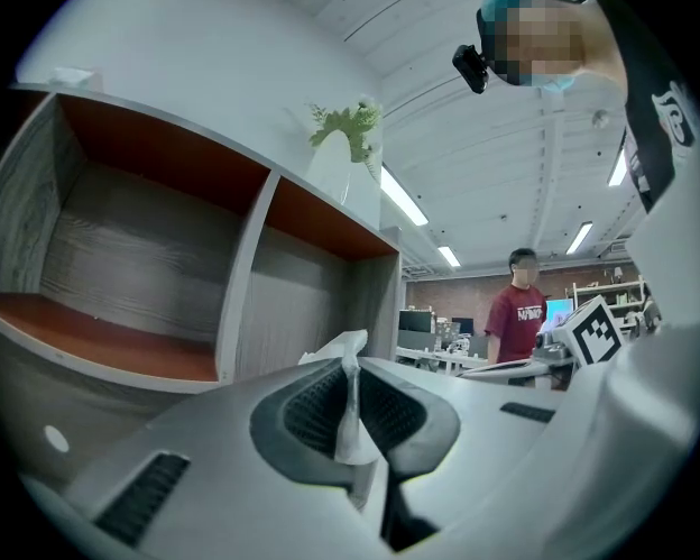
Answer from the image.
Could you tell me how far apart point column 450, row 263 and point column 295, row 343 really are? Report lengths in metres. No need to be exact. 4.0 m
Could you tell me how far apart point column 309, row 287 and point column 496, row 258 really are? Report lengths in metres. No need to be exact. 4.8 m
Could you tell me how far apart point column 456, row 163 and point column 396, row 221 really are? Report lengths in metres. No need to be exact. 1.4 m
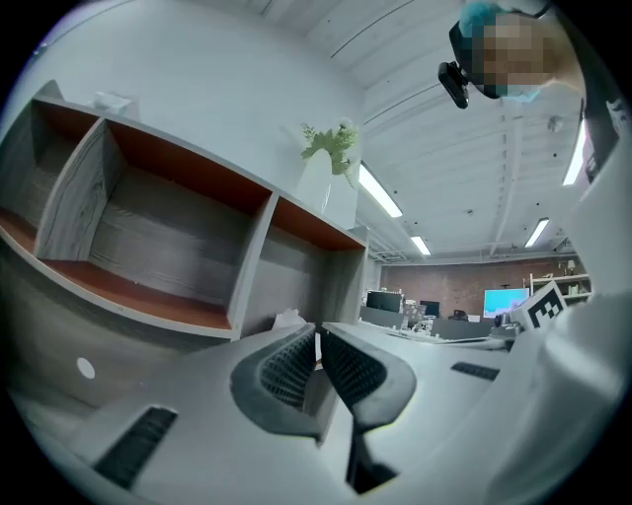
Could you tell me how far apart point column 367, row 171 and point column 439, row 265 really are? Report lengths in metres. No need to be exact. 4.0 m
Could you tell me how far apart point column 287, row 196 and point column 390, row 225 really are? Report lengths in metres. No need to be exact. 3.3 m
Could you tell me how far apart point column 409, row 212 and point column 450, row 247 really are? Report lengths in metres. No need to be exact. 2.0 m
